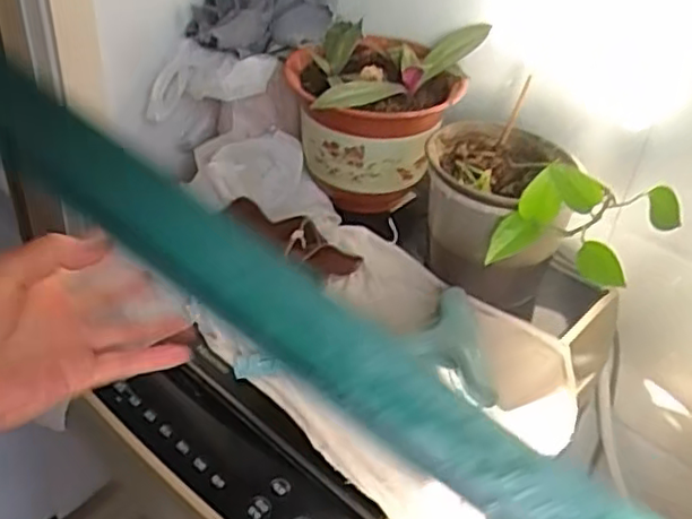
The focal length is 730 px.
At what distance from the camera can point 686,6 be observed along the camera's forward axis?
3.844ft

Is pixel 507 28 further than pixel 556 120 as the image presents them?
Yes

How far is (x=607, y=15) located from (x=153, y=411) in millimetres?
919

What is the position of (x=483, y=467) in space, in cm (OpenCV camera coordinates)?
(2.9, 4.4, 15.7)

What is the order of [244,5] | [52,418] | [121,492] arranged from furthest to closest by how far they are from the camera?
[121,492] → [244,5] → [52,418]

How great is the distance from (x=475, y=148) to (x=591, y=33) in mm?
480

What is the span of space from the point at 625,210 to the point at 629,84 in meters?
0.432

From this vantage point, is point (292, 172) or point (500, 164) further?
point (292, 172)

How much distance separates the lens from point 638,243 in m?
0.966

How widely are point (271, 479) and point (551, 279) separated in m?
0.470

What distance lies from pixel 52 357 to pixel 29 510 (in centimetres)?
129.1

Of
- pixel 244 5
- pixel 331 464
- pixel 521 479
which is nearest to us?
pixel 521 479

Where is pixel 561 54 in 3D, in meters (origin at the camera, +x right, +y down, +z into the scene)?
(0.351, -0.336, 1.227)

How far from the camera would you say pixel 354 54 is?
98.3cm

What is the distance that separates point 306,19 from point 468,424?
3.076 feet

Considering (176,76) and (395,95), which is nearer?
(395,95)

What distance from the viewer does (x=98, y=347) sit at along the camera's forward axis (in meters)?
0.450

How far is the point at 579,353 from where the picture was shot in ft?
3.182

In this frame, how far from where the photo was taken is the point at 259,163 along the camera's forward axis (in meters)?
1.020

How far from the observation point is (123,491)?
1.497 m

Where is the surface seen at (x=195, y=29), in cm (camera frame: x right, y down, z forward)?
(-20.6, -31.2, 97.4)

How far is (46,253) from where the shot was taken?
15.45 inches

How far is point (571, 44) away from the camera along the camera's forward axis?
3.985 feet
